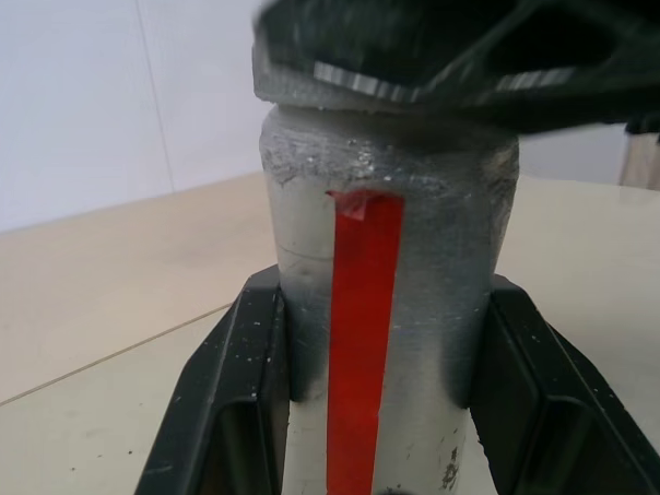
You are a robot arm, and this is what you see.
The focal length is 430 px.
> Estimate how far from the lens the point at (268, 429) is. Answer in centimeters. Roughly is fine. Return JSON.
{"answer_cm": 6}
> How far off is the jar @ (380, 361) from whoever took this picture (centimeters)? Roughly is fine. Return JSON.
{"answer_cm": 7}
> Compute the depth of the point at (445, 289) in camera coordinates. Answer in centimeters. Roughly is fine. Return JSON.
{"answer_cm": 6}
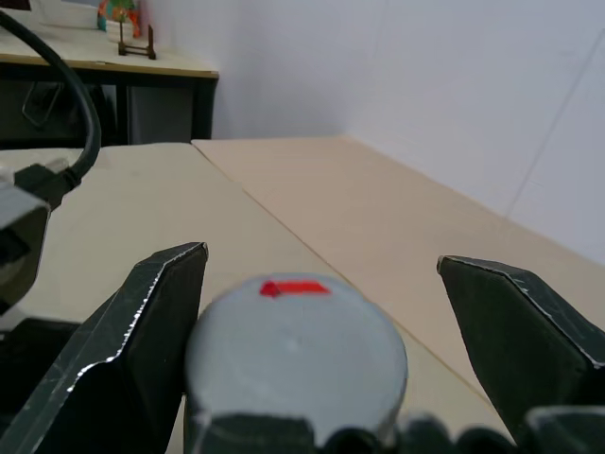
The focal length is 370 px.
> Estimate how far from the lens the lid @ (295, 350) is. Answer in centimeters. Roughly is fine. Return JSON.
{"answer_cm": 7}
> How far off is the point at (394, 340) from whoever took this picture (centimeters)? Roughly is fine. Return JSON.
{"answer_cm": 8}
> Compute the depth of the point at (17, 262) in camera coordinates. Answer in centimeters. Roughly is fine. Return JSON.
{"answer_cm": 11}
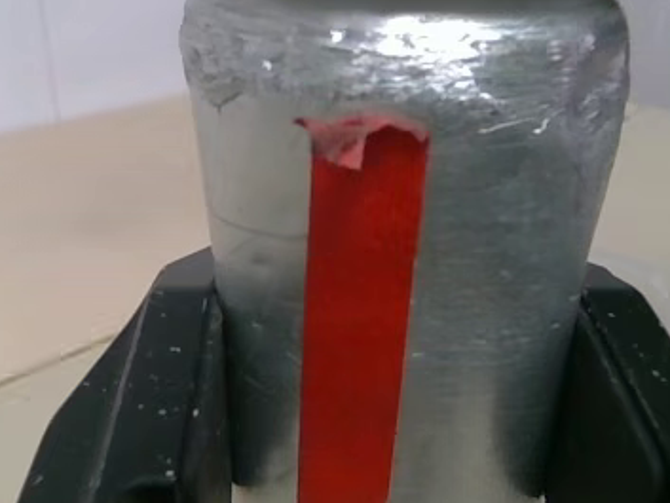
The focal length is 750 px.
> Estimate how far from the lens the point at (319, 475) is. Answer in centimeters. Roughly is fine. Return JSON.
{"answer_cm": 7}
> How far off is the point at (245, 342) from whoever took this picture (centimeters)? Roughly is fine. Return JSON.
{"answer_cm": 7}
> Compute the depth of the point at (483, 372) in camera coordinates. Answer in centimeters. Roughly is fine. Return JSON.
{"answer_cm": 7}
